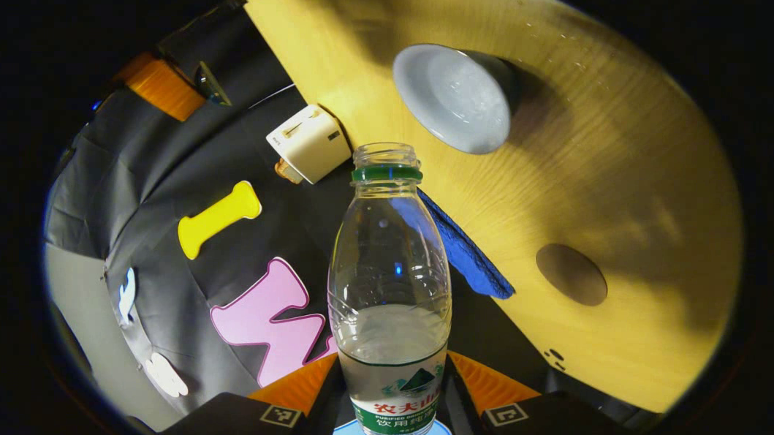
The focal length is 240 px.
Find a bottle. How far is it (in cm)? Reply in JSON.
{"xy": [388, 272], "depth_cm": 9.3}
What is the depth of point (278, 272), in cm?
51.9
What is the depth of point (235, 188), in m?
0.588
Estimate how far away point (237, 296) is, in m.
0.493
